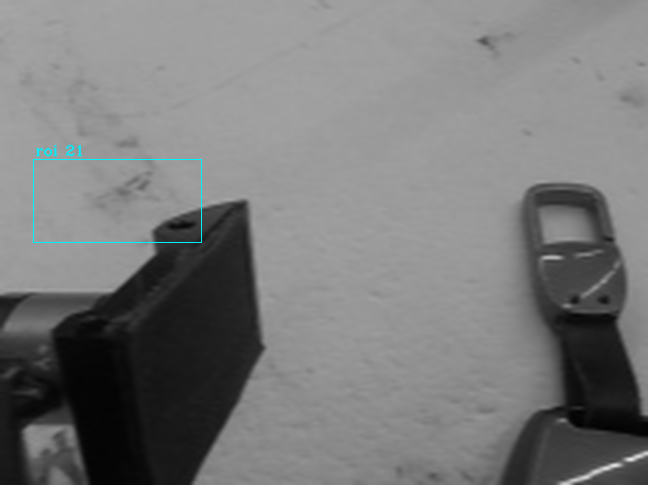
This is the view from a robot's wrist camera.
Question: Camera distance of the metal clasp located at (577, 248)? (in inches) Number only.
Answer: 6.1

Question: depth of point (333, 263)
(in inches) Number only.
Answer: 6.5

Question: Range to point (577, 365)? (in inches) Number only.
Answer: 5.1

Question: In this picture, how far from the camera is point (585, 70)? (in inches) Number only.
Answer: 8.0

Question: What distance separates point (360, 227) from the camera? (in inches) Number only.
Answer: 6.7

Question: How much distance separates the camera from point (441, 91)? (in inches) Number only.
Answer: 7.9

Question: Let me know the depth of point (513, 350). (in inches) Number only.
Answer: 5.7

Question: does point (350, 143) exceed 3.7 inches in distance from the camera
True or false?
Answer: True

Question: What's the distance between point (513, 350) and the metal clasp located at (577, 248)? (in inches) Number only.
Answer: 1.2

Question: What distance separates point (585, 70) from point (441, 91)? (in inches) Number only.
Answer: 2.0

